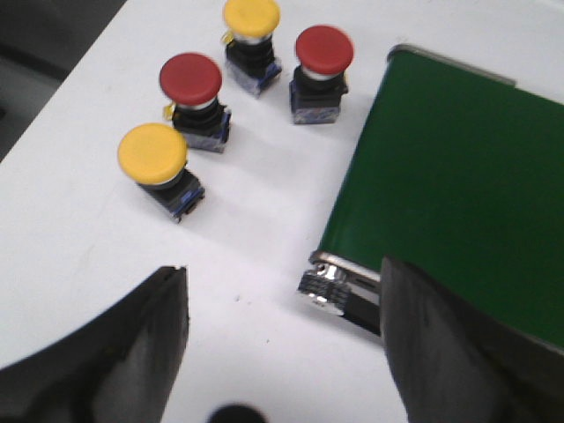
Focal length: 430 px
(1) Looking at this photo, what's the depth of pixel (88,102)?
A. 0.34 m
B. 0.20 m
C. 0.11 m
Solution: A. 0.34 m
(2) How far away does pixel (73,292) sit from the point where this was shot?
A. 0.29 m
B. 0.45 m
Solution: A. 0.29 m
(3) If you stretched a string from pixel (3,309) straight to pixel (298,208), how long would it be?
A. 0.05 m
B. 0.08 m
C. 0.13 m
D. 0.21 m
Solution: D. 0.21 m
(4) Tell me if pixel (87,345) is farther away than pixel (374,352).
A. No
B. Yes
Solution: A. No
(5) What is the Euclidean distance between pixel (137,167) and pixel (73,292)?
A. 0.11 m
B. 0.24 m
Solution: A. 0.11 m
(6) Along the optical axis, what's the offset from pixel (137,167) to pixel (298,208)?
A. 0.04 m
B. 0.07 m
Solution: B. 0.07 m
